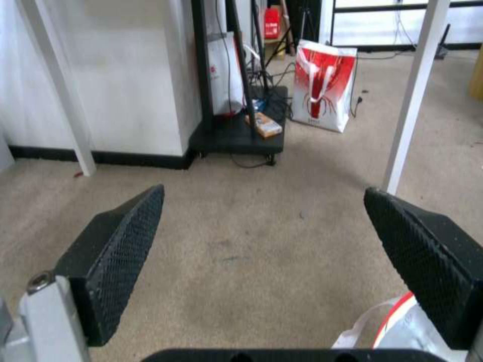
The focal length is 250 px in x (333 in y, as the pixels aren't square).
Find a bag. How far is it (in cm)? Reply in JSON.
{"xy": [324, 67], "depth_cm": 114.3}
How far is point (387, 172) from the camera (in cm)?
80.9
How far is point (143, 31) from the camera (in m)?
0.838
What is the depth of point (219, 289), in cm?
62.7
